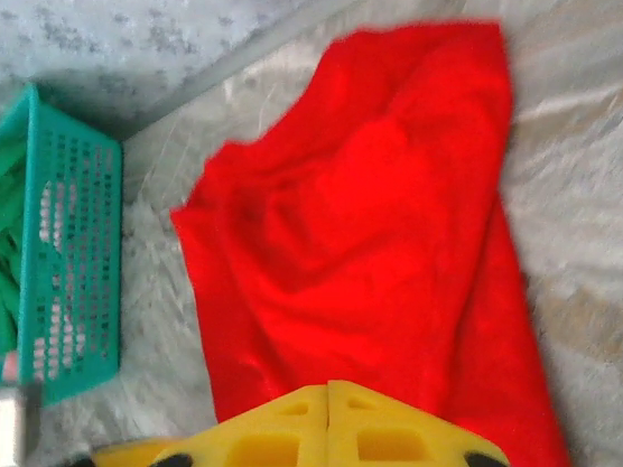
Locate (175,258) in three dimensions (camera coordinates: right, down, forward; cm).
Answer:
(-13.3, 2.4, 42.9)

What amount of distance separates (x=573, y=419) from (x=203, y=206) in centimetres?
30.4

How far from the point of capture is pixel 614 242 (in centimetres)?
17.8

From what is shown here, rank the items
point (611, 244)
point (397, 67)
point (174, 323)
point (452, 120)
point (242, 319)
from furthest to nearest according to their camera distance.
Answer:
point (174, 323), point (242, 319), point (397, 67), point (452, 120), point (611, 244)

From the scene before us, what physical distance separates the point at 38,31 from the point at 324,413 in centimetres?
43.8

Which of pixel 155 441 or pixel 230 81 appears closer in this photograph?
pixel 155 441

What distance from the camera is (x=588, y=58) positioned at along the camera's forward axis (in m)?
0.191

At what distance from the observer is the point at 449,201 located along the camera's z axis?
0.221 m

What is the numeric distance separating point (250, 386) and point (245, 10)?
0.298 metres

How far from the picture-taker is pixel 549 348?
19.2cm

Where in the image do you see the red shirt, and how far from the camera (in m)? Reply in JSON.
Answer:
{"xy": [378, 239], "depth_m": 0.252}

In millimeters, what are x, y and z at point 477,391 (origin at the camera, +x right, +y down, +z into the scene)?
(81, 77, 210)

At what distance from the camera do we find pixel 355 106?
0.272 metres

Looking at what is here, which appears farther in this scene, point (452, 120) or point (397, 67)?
point (397, 67)

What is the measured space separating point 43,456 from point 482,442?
2.649ft

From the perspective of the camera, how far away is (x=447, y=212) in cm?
22.2

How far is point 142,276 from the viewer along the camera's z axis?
0.476m

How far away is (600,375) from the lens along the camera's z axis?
17.8cm
